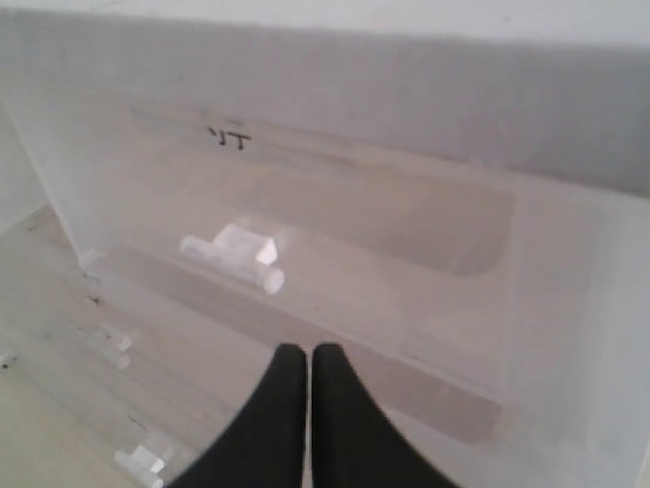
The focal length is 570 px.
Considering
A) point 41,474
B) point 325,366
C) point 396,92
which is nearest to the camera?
point 396,92

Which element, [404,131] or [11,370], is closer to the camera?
[404,131]

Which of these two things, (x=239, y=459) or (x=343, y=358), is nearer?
(x=239, y=459)

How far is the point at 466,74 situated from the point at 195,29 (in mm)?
47

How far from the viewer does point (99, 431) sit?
31.9 centimetres

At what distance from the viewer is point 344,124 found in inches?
3.27

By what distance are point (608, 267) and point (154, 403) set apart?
291 mm

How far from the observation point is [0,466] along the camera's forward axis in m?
0.310

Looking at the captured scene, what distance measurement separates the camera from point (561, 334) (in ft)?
0.340

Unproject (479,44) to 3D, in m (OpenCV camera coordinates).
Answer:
(0.017, -0.023, 0.065)

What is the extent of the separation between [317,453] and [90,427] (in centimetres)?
27.3

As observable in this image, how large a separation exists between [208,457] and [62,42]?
0.088 m

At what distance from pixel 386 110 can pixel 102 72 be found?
66 mm

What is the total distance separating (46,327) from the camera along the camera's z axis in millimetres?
398

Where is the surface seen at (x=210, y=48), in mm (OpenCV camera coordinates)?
(-18, -31, 92)

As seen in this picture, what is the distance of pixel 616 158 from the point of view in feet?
0.205

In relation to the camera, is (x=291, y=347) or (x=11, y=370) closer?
(x=291, y=347)

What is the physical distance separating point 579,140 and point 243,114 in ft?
0.174

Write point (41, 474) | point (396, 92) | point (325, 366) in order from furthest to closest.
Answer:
point (41, 474)
point (325, 366)
point (396, 92)

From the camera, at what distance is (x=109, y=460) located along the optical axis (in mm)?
303

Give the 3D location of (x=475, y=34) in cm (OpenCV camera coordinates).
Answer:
(1.7, -2.4, 6.6)

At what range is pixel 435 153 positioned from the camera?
0.076 meters

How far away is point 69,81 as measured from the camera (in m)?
0.122
